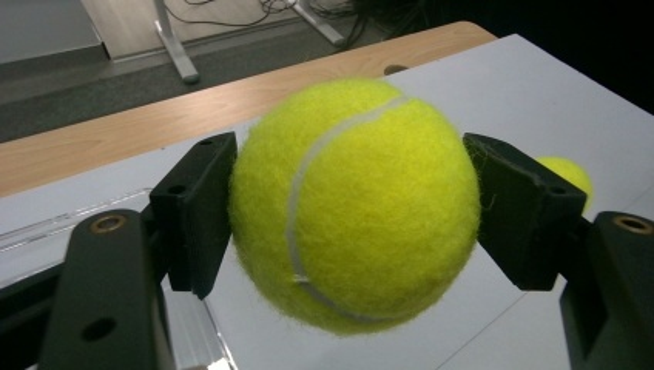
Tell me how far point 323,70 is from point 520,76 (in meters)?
0.297

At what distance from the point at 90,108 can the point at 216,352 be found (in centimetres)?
145.0

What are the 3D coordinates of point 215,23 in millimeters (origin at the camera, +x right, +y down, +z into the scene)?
(-613, -887, 1828)

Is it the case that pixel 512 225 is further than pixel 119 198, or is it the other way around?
pixel 119 198

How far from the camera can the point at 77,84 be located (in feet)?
4.585

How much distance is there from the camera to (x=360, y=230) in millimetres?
75

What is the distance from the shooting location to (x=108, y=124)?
1.268ft

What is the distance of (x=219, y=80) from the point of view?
151.9cm

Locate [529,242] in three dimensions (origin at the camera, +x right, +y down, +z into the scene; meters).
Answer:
(0.049, 0.014, 0.080)

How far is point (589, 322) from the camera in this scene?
2.62 inches

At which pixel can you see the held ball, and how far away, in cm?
(355, 204), 7.5 cm

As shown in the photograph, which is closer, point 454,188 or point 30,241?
point 454,188

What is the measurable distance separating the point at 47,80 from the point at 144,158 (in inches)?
59.05

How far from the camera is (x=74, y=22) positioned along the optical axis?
4.773 feet

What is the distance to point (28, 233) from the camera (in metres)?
0.268

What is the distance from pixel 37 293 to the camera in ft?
0.216

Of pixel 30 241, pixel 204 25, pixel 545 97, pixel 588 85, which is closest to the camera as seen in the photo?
pixel 30 241

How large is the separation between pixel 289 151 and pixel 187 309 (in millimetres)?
209
